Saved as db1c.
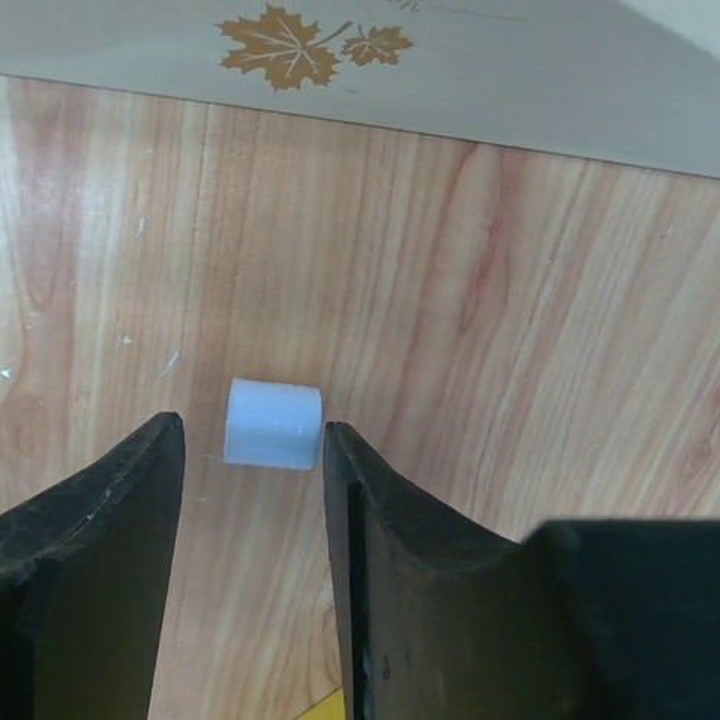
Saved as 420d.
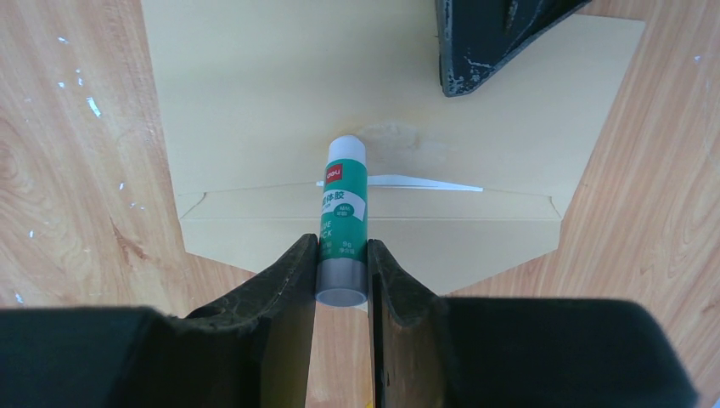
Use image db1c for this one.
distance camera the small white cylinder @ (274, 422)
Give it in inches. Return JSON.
{"value_in": 5.7}
